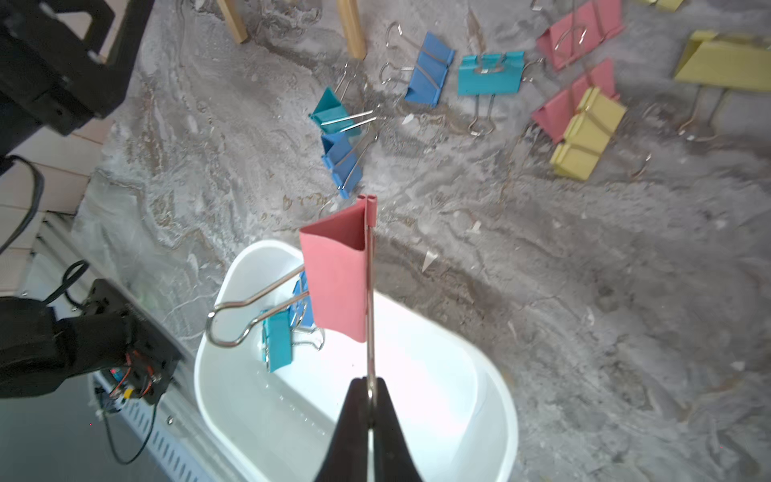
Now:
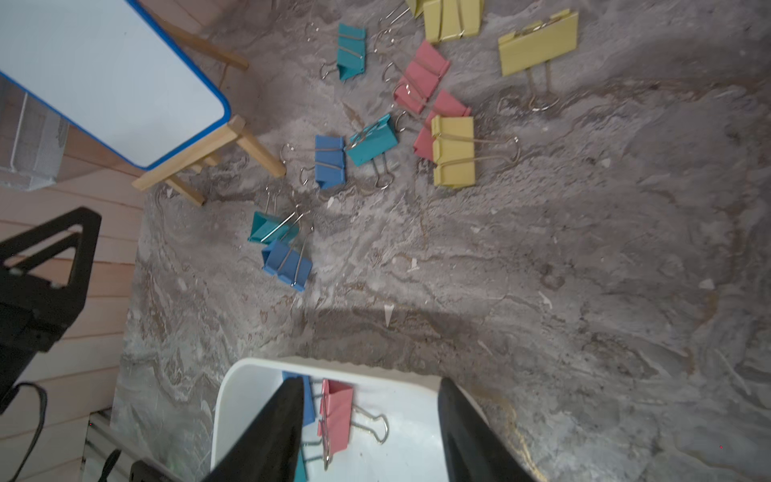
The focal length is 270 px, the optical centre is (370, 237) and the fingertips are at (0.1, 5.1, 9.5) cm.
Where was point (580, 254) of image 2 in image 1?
[644, 292]
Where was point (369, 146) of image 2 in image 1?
[487, 80]
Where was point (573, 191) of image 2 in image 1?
[672, 235]
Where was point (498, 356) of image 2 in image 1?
[521, 342]
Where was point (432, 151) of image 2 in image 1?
[568, 124]
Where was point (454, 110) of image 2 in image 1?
[606, 89]
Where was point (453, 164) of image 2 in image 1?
[581, 150]
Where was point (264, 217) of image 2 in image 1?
[337, 97]
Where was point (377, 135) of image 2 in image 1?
[505, 72]
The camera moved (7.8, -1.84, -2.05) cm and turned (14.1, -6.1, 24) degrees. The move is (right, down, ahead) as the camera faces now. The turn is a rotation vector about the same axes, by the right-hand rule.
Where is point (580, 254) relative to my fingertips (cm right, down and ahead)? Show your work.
Match in image 1: (644, 292)
Lens distortion: small
Corrected for the turn = (644, 292) rotated by (-14.1, 6.1, -24) degrees = (732, 229)
Disparity in x = 732 - 580 = 152 px
Pixels from centre = 732 - 370 = 362 px
Depth = (focal length * move right - pixels from centre * move ahead) / disparity = (270 * 7.8 - 362 * (-2.05)) / 152 = (2106 - (-742.1)) / 152 = 2848.1 / 152 = 18.7 cm
Right of the camera = (x - centre x) * depth / focal length = (580 - 370) * 18.7 / 270 = 14.5 cm
Down from the camera = (y - centre y) * depth / focal length = (254 - 237) * 18.7 / 270 = 1.2 cm
From the fingertips = (right, down, depth) - fingertips = (14.5, 1.2, 18.7) - (0.1, 5.1, 9.5) = (14.4, -3.9, 9.2) cm
Would the fingertips close on that exact spot? no
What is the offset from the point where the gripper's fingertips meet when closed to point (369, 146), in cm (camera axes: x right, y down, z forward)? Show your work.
Match in image 1: (487, 80)
Lens distortion: small
Corrected for the turn = (487, 80) rotated by (-14.1, 6.1, -24) degrees = (449, 118)
Disparity in x = 449 - 369 = 80 px
Pixels from centre = 449 - 370 = 79 px
Depth = (focal length * move right - pixels from centre * move ahead) / disparity = (270 * 7.8 - 79 * (-2.05)) / 80 = (2106 - (-161.95)) / 80 = 2267.95 / 80 = 28.3 cm
Right of the camera: about -0.1 cm
Down from the camera: about -9.0 cm
From the fingertips = (right, down, depth) - fingertips = (-0.1, -9.0, 28.3) - (0.1, 5.1, 9.5) = (-0.2, -14.1, 18.8) cm
Would the fingertips close on that exact spot? no
